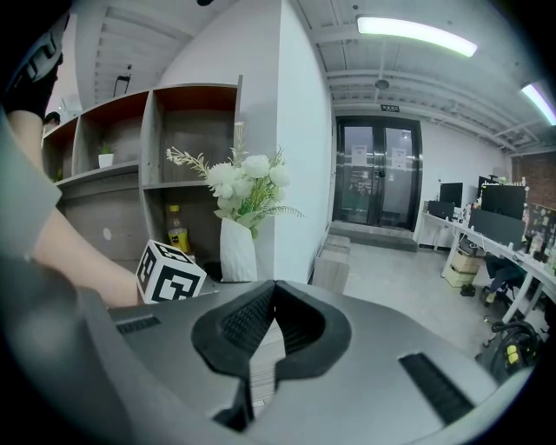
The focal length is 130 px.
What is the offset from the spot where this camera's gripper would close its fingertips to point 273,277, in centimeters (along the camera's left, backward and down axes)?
(1.2, -39.1, 18.6)

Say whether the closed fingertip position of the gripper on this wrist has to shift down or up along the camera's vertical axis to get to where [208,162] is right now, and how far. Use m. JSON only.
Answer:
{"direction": "up", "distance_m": 0.245}

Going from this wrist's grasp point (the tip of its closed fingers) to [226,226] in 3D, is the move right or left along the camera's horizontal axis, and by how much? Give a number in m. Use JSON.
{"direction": "left", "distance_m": 0.089}

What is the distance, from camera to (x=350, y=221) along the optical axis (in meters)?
2.72

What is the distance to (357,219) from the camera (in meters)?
2.64

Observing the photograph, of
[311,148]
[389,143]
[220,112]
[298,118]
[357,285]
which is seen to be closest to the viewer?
[220,112]

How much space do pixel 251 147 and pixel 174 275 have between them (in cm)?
44.1

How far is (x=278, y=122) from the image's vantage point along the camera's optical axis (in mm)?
390

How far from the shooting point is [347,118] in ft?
7.50

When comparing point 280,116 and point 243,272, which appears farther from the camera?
point 280,116

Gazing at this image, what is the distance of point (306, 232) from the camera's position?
86.8 cm

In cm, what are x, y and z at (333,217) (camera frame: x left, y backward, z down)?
(-126.8, -288.5, -0.8)

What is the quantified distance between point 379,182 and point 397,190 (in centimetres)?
43.5

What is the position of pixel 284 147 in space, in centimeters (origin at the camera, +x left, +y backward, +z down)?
(-2.4, -45.5, -26.4)

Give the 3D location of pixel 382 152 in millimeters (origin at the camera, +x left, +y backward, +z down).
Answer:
(-2180, -2137, -1366)

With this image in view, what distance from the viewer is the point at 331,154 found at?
1.66m

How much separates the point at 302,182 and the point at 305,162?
119mm

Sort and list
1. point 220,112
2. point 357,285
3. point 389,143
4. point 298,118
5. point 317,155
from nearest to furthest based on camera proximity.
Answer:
point 220,112, point 298,118, point 317,155, point 357,285, point 389,143

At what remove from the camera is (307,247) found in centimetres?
93.6

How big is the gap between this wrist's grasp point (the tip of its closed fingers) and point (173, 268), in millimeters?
133

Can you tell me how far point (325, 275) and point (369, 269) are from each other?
968 millimetres

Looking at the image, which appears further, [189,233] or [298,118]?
[298,118]

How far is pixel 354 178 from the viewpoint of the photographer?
2528 millimetres

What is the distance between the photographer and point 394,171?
2100mm

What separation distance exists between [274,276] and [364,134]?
10.645 ft

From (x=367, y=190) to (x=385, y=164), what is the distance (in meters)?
0.68

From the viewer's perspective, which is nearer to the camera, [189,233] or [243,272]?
[243,272]
